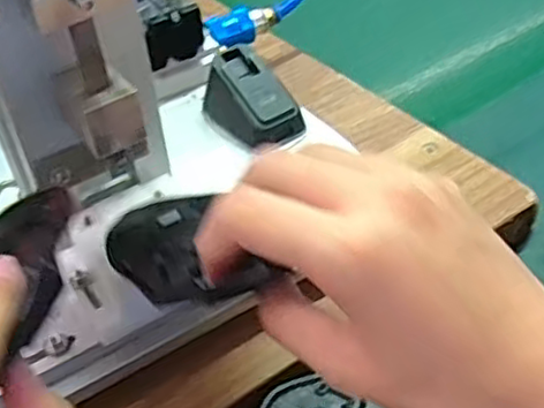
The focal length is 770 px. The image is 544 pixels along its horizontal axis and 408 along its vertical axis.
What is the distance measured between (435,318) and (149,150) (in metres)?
0.197

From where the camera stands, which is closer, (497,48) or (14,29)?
(14,29)

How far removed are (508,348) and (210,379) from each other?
178 mm

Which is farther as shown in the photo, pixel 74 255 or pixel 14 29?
pixel 74 255

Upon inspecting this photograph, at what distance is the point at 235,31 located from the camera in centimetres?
54.4

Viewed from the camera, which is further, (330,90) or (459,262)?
(330,90)

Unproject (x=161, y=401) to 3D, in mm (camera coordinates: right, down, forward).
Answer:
(-55, 98, 376)

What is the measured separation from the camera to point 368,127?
1.720ft

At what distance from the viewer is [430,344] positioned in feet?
0.799

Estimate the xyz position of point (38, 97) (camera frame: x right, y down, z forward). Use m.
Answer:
(-0.104, -0.047, 0.340)

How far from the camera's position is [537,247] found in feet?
1.555

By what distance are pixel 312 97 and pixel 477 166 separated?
132 mm

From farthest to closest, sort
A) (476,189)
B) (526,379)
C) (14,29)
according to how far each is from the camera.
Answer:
(476,189), (14,29), (526,379)

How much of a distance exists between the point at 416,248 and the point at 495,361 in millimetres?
43

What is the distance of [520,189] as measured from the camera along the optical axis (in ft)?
1.523

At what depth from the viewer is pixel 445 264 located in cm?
24.5

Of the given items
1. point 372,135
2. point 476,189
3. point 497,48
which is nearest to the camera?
point 476,189

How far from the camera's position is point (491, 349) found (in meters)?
0.243

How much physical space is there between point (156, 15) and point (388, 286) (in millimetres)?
321

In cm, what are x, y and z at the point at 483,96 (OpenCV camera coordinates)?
(16.3, -8.3, 59.9)

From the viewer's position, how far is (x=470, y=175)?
0.479 meters

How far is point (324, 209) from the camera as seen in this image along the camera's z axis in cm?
25.1

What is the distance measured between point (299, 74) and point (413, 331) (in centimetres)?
36.0
